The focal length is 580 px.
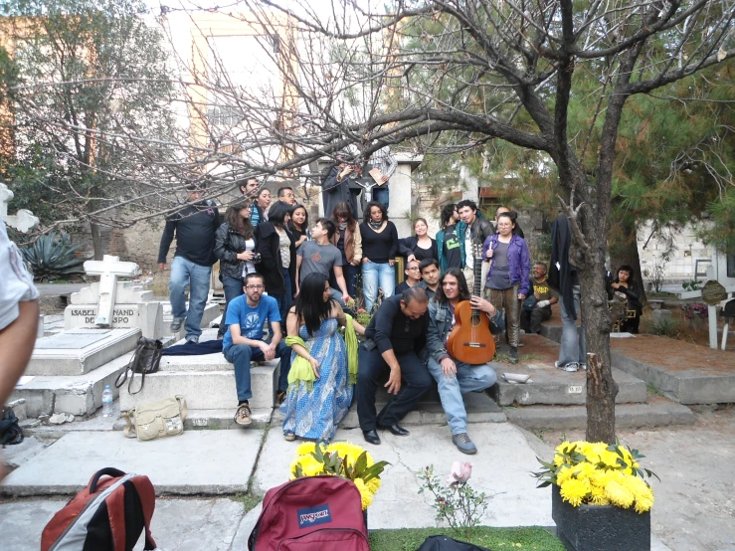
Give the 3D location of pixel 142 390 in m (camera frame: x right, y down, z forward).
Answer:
(-2.08, 1.06, 5.41)

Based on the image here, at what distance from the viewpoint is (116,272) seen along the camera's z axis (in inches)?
298

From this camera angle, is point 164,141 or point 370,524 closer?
point 164,141

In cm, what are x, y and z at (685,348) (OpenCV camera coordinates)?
(400, 92, 735)

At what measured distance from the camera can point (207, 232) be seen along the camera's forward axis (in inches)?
273

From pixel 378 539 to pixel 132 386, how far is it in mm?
3169

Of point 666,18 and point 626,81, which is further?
point 626,81

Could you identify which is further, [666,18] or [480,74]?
[480,74]

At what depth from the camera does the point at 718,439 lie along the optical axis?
17.7 ft

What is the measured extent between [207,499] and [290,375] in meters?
1.29

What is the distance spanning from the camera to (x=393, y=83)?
460cm

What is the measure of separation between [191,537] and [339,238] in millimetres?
4309

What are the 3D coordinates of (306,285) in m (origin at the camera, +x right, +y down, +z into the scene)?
(-0.53, 0.09, 5.14)

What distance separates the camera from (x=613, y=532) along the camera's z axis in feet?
9.41

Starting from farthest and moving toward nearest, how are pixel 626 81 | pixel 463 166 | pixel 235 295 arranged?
pixel 463 166
pixel 235 295
pixel 626 81

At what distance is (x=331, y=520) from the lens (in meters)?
2.78

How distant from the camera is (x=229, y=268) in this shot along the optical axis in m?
6.67

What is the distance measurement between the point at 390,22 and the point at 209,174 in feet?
4.59

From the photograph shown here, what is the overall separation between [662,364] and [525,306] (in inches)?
102

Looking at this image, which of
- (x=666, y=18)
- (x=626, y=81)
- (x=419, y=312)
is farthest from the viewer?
(x=419, y=312)

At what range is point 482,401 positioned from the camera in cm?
576

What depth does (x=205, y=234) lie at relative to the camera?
6.91m

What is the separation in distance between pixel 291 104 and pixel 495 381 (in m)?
3.32
